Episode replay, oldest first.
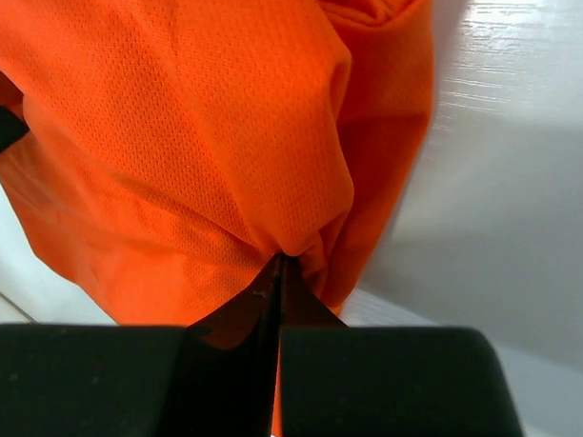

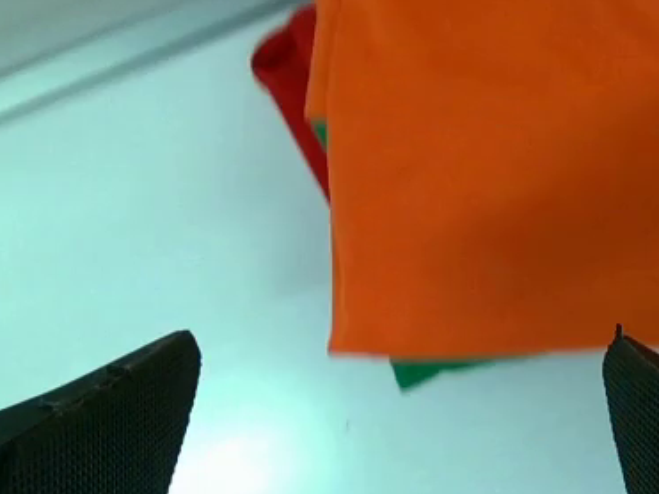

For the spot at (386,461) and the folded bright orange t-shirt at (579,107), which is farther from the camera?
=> the spot at (386,461)
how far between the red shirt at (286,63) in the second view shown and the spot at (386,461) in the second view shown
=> 22.5 centimeters
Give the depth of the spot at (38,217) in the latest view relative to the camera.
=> 42.2 centimeters
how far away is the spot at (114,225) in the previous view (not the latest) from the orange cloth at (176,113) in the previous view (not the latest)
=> 6.5 centimeters
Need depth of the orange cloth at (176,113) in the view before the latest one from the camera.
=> 11.2 centimeters
